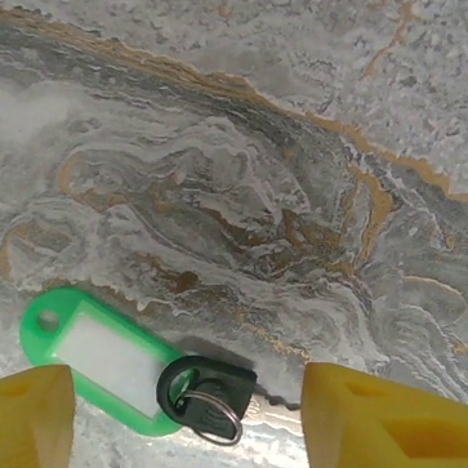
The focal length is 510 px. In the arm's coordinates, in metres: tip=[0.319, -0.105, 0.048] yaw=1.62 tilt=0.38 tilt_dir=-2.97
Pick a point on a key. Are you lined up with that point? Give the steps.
Key: at (106, 357)
Where the gripper would land: (193, 336)
Error right in the image ≈ -0.021 m
Error up in the image ≈ -0.005 m
Image right, in the arm's axes = (cos(yaw), sin(yaw)) = (cos(1.62), sin(1.62)) = (-0.049, 0.999)
Image up, in the arm's axes = (-sin(yaw), cos(yaw)) = (-0.999, -0.049)
Move = error right × image right + error up × image up = -0.021 × (-0.049, 0.999) + (-0.005) × (-0.999, -0.049) = (0.006, -0.021) m
Target = tip + move = (0.319, -0.105) + (0.006, -0.021) = (0.325, -0.126) m
Distance to move = √(0.006² + (-0.021)²) = 0.022 m
Lined up (within 0.02 m)? 0.022 ≥ 0.02, so no
